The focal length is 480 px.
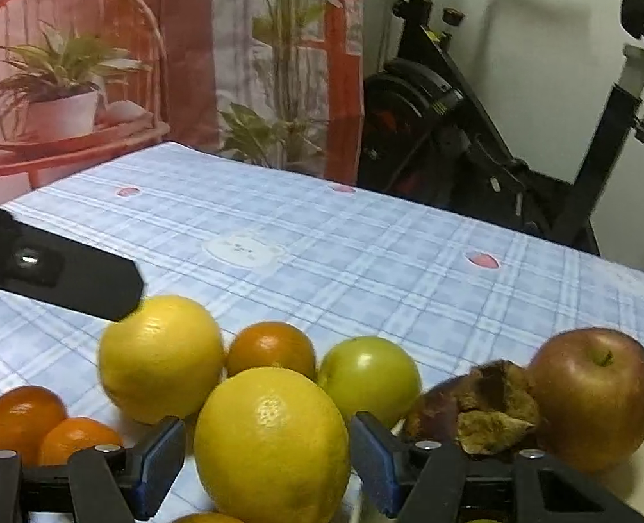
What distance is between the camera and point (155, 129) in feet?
3.04

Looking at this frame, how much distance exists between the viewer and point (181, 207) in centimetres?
42.8

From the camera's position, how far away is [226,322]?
276mm

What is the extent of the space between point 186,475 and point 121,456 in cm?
9.8

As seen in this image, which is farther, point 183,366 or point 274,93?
point 274,93

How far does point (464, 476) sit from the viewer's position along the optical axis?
81 millimetres

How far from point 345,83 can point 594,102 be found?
632 millimetres

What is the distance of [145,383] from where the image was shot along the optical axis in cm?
17.4

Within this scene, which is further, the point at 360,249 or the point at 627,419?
the point at 360,249

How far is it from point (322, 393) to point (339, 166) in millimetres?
1094

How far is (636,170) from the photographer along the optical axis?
3.168 ft

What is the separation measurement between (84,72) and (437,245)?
763 millimetres

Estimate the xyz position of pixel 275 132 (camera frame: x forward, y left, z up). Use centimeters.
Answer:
(108.0, 10.3, 29.7)

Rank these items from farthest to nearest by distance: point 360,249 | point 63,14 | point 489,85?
point 489,85 → point 63,14 → point 360,249

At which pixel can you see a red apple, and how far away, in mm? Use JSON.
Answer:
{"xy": [594, 398], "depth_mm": 152}

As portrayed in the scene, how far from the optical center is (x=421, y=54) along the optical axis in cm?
110.7

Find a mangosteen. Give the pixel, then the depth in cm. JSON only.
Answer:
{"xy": [478, 411], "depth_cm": 14.1}

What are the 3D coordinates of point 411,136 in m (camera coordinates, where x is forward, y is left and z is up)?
(1.163, -0.225, 0.312)

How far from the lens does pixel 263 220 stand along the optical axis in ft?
1.33
